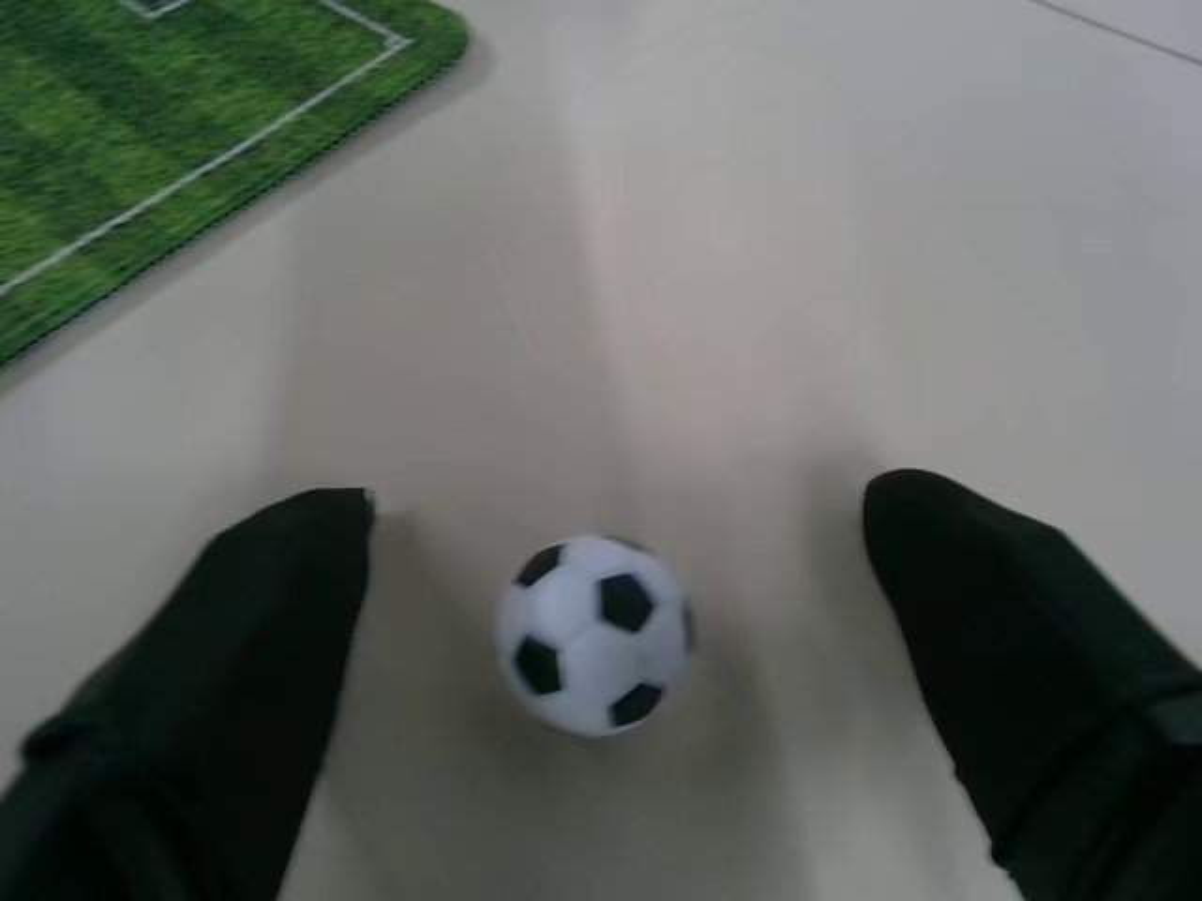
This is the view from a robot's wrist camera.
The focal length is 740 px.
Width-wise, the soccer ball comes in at twenty-one millimetres.
